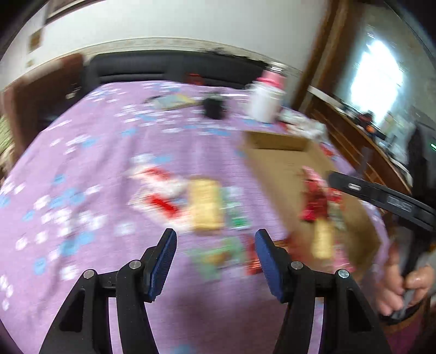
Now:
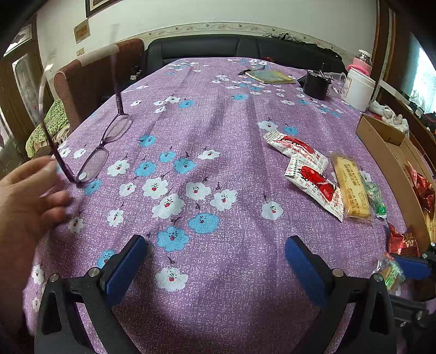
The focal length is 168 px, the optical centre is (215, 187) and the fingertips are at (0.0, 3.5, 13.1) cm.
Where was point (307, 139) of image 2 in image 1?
[175, 165]
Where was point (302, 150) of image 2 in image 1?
[163, 178]
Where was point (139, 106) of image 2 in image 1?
[56, 146]
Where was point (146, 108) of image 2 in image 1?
[60, 149]
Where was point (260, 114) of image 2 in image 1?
[139, 148]
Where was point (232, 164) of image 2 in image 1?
[104, 196]
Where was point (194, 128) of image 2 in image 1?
[87, 168]
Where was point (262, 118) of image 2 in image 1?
[140, 151]
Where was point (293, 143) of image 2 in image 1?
[156, 173]
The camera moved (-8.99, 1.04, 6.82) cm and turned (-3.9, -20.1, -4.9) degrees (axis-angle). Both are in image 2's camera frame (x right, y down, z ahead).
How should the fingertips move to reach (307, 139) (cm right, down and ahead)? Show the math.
Same point in image 1: (175, 165)
Lens distortion: too large to triangulate
Depth by eye ≈ 18.5 cm
Right of the camera ≈ 11.8 cm
Down from the camera ≈ -6.3 cm
From the fingertips = (right, down, depth) - fingertips = (11.8, -6.3, 18.5) - (0.0, 3.5, 13.1) = (11.8, -9.8, 5.4) cm
Would closing now pinch that exact spot? no
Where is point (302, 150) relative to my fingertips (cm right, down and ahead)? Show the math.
Same point in image 1: (163, 178)
Lens distortion: too large to triangulate
Depth by eye ≈ 15.2 cm
Right of the camera ≈ 8.9 cm
Down from the camera ≈ -3.8 cm
From the fingertips = (right, down, depth) - fingertips = (8.9, -3.8, 15.2) - (0.0, 3.5, 13.1) = (8.9, -7.3, 2.1) cm
Would closing now pinch that exact spot? no
